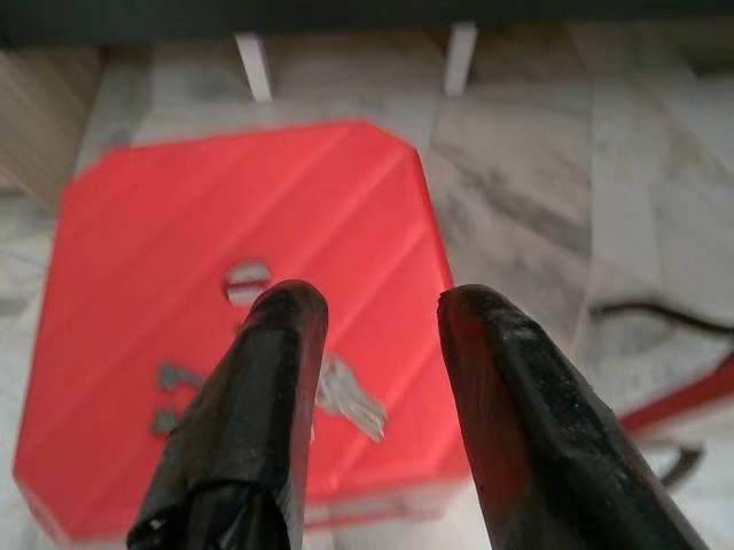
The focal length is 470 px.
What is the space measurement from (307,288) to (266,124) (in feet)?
3.008

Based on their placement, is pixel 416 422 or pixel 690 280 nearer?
pixel 416 422

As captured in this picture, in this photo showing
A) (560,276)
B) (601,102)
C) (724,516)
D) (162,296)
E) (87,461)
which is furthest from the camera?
(601,102)

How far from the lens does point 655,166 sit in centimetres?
89.4

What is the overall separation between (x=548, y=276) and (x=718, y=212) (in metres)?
0.366

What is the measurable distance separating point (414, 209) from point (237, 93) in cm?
79.9

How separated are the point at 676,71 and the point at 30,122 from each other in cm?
127.6

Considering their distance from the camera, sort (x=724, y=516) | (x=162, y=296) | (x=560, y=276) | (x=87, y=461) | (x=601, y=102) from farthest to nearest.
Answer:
(x=601, y=102) → (x=560, y=276) → (x=724, y=516) → (x=162, y=296) → (x=87, y=461)

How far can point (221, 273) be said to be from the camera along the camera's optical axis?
11.73 inches

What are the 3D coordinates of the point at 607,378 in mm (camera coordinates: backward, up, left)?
(-715, -166, -376)

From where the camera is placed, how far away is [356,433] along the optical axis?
256 mm

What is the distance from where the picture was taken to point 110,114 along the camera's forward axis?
3.137 ft

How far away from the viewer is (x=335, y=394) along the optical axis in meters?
0.264

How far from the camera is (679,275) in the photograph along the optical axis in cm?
80.2

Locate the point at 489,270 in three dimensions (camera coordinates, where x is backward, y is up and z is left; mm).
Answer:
(-798, 2, -214)

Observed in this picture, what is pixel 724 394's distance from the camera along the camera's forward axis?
10.48 inches

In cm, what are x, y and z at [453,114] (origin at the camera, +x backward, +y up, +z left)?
(-94.7, 32.5, -18.2)

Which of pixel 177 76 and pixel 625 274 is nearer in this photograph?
pixel 625 274

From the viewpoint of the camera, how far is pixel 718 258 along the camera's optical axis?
2.678 feet

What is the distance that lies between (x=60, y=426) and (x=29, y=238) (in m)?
0.735

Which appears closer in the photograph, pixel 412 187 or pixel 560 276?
pixel 412 187

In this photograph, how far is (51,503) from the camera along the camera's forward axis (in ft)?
0.808

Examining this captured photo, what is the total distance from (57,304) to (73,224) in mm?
60
